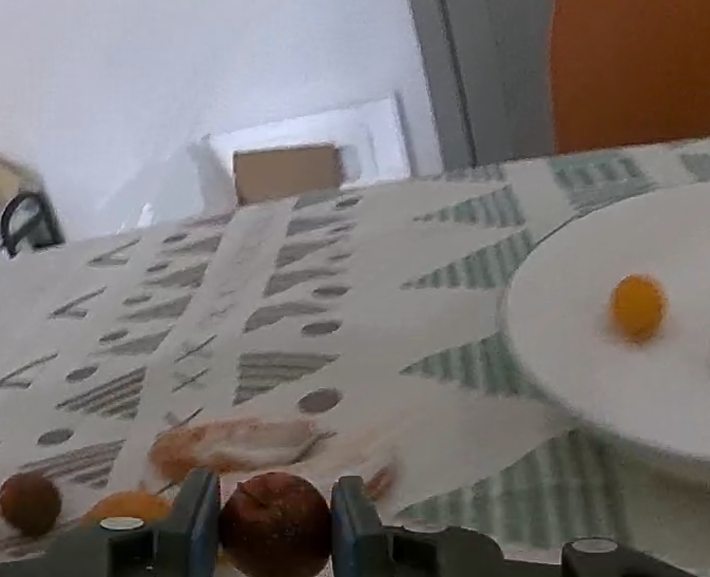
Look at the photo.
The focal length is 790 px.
Tell me how far into the scene the dark red fruit near 275,526 sits, measured from the camera. No need to be exact.

0.12 metres

Which sits closer to the camera, the spot at 391,186 or the spot at 255,153, in this frame?

the spot at 391,186

Which one's further back, the spot at 382,351 or the spot at 256,312?

the spot at 256,312

Tell me if the spot at 611,265 is farther away than the spot at 331,36. Write 1 for yes and 0 for no.

0

How far off is the spot at 536,77 from whoever took this picture? No need to be exact.

1.68 metres

The dark red fruit near 275,526 to the spot at 536,77, how far? No need to be exact.

1.69 metres

